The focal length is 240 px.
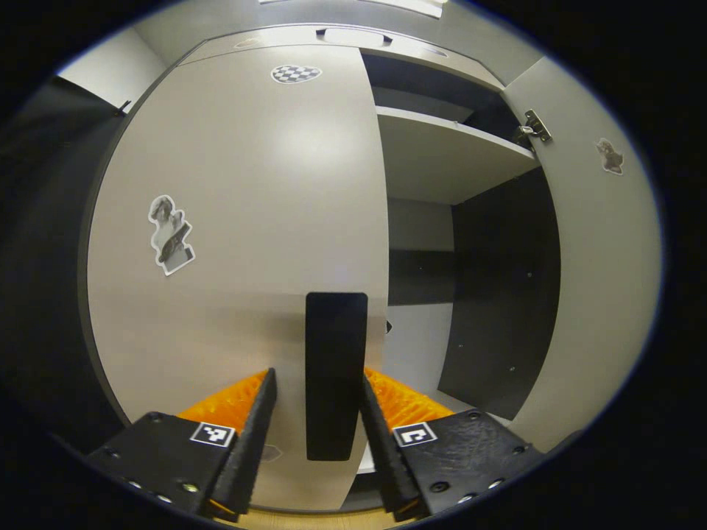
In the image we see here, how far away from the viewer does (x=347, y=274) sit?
136mm

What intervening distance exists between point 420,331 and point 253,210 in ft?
1.39

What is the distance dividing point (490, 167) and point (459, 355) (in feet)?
1.26

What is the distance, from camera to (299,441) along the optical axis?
12.7 cm

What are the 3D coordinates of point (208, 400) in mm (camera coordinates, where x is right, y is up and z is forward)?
(-70, -78, 83)

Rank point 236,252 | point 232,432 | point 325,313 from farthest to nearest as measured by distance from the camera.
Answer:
point 236,252, point 325,313, point 232,432

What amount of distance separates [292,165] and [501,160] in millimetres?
254

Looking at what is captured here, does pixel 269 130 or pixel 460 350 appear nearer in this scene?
pixel 269 130

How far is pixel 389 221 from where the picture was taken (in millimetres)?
429

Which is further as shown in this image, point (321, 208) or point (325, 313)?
point (321, 208)

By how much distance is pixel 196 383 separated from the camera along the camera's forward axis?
4.54 inches

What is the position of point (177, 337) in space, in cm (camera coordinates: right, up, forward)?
(-11.3, -5.4, 11.5)

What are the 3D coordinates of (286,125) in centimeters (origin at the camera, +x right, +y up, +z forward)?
(-4.3, 11.3, 13.4)

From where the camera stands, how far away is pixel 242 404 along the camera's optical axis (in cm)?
8.7

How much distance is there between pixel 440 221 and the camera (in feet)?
1.46

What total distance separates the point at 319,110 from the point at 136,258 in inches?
7.10

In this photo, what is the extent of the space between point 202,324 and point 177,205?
0.296ft

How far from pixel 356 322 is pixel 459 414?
68 millimetres

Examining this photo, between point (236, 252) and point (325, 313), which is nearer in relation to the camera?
point (325, 313)

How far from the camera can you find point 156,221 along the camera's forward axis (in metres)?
0.11

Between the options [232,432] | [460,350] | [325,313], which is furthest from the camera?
[460,350]

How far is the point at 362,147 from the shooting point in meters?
0.14

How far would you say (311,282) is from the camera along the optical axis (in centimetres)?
13.2
